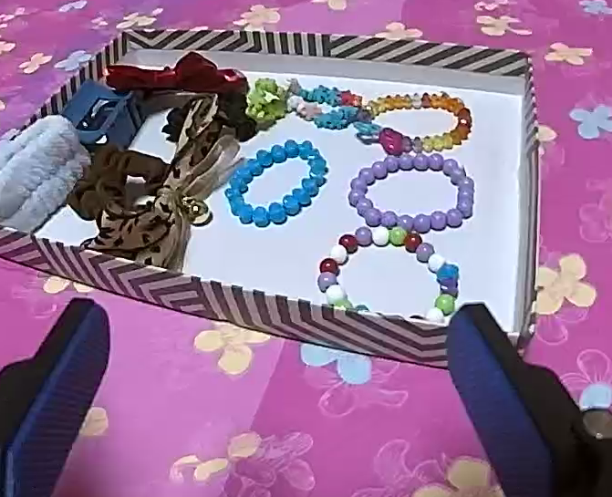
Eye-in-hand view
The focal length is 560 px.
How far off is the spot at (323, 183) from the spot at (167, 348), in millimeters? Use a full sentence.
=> Taking depth into account, the spot at (167, 348) and the spot at (323, 183) are 133 mm apart.
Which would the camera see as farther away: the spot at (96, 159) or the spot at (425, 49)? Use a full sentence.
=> Ranking the spot at (96, 159) and the spot at (425, 49) by depth, the farther comes out as the spot at (425, 49).
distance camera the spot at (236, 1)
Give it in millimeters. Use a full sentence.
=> The distance between the camera and the spot at (236, 1) comes out to 528 mm.
